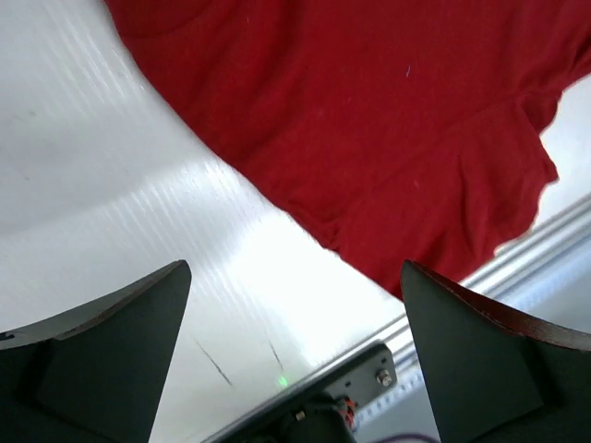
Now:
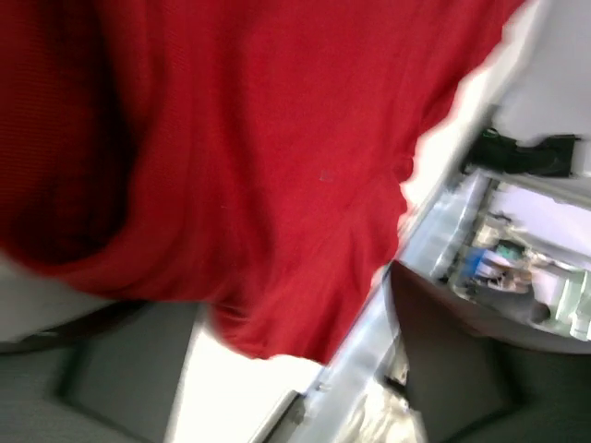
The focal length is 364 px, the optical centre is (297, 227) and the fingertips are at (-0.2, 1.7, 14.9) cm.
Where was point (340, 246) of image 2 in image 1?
[439, 178]
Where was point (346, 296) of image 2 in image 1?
[451, 247]
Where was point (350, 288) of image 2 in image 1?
[458, 240]
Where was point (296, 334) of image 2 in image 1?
[381, 258]
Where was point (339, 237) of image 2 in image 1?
[437, 165]
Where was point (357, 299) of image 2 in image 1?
[467, 257]
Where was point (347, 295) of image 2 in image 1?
[453, 247]
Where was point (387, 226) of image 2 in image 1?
[516, 180]
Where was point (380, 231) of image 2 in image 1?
[505, 183]
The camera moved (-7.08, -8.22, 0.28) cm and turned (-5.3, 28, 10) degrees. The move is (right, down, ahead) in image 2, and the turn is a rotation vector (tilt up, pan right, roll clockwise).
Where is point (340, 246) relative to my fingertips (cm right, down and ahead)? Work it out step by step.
Match in image 1: (439, 178)
Lens distortion: small
With the camera's turn undone = (439, 178) rotated by (5.3, -28, -10) degrees = (243, 139)
Shift in y = 139 − 246 = -107 px
Pixels from centre = 139 − 227 = -88 px
Depth = (focal length × move down − pixels from centre × move ahead) ÷ shift = (364 × (-8.22) − (-88) × 0.28) ÷ (-107) = (-2992.08 − (-24.64)) ÷ (-107) = -2967.44 ÷ (-107) = 27.7 cm
Right of the camera = (x − centre x) × depth ÷ focal length = (340 − 297) × 27.7 ÷ 364 = 3.3 cm
Down from the camera = (y − centre y) × depth ÷ focal length = (246 − 227) × 27.7 ÷ 364 = 1.4 cm
From the fingertips = (right, down, depth) − fingertips = (3.3, 1.4, 27.7) − (-0.2, 1.7, 14.9) = (3.5, -0.3, 12.8) cm
Between the fingers? no
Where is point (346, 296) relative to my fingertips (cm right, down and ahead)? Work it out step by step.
Match in image 1: (451, 247)
Lens distortion: small
With the camera's turn undone = (451, 247) rotated by (5.3, -28, -10) degrees = (264, 203)
Shift in y = 203 − 296 = -93 px
Pixels from centre = 203 − 227 = -24 px
Depth = (focal length × move down − pixels from centre × move ahead) ÷ shift = (364 × (-8.22) − (-24) × 0.28) ÷ (-93) = (-2992.08 − (-6.72)) ÷ (-93) = -2985.36 ÷ (-93) = 32.1 cm
Right of the camera = (x − centre x) × depth ÷ focal length = (346 − 297) × 32.1 ÷ 364 = 4.3 cm
Down from the camera = (y − centre y) × depth ÷ focal length = (296 − 227) × 32.1 ÷ 364 = 6.1 cm
From the fingertips = (right, down, depth) − fingertips = (4.3, 6.1, 32.1) − (-0.2, 1.7, 14.9) = (4.5, 4.4, 17.2) cm
Between the fingers? no
